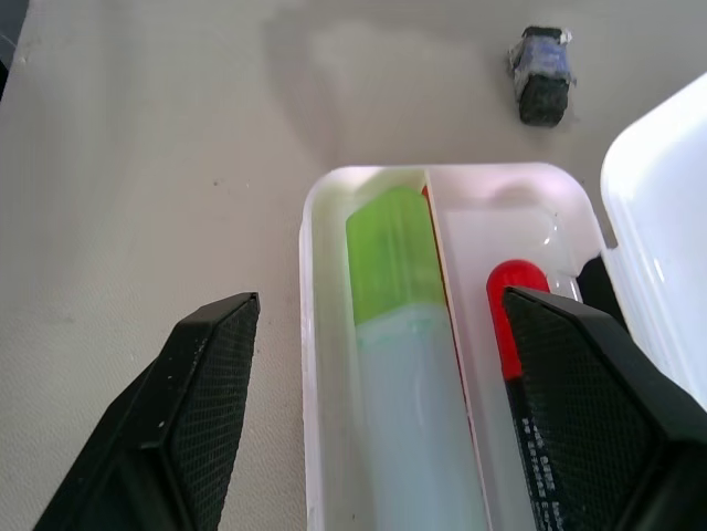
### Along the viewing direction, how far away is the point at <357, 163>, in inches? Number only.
6.3

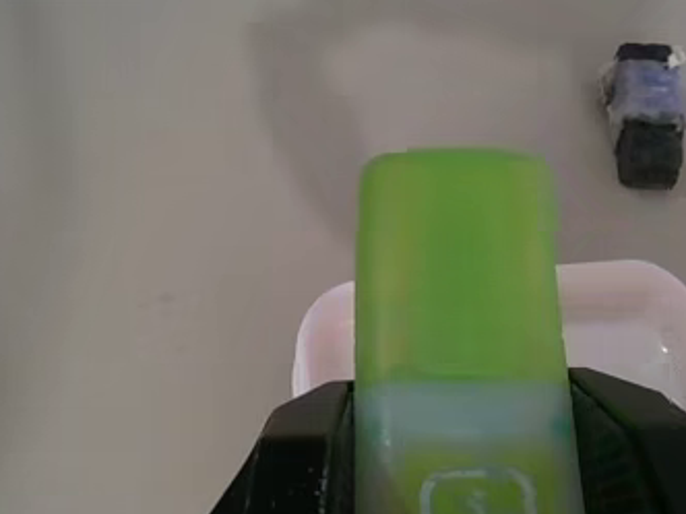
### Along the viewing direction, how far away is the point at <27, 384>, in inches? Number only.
7.3

